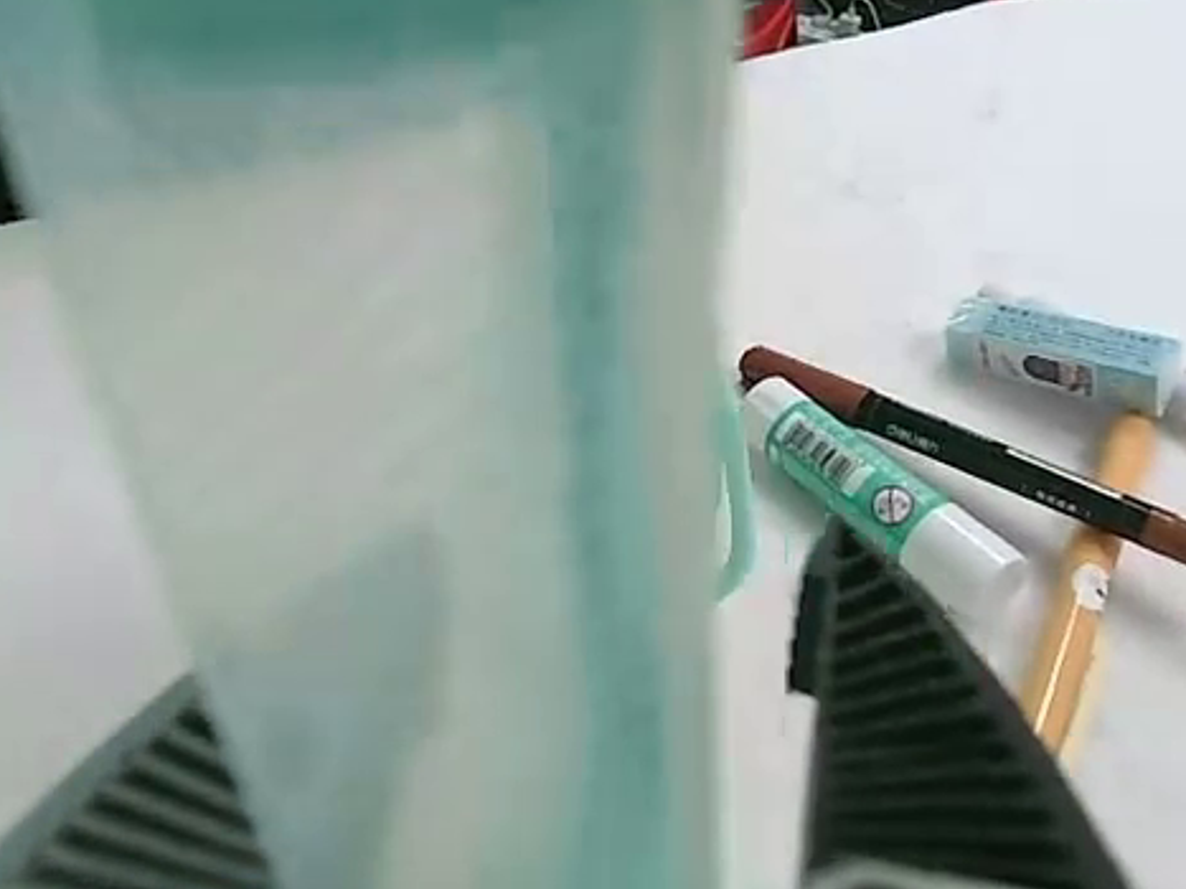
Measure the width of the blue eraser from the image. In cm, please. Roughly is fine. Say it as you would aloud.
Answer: two centimetres
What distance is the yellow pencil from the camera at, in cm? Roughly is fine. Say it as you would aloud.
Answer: twenty-four centimetres
